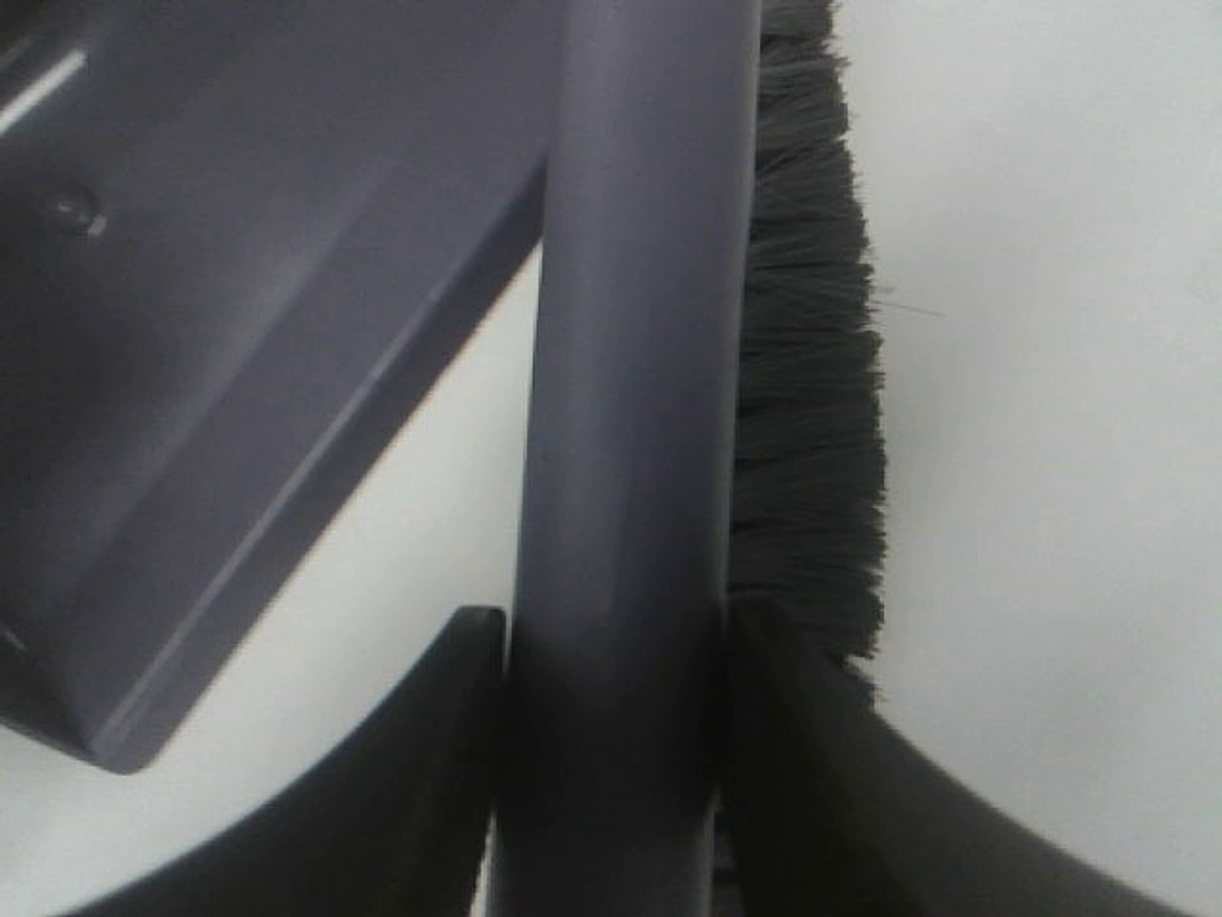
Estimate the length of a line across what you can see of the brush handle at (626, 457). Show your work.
Actual size: about 2.4 cm
Opposite edges: (528, 452), (730, 464)
Apparent size = sqrt((730 - 528)^2 + (464 - 452)^2) = 202 px
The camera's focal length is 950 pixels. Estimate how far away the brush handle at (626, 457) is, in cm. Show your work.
Distance = focal length * actual size / apparent size = 950 * 2.4 / 202 = 11.3 cm
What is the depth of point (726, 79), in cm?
11.2
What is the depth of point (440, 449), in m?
0.185
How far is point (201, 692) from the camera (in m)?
0.182
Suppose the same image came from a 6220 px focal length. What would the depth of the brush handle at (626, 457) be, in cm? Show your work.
Distance = focal length * actual size / apparent size = 6220 * 2.4 / 202 = 73.9 cm
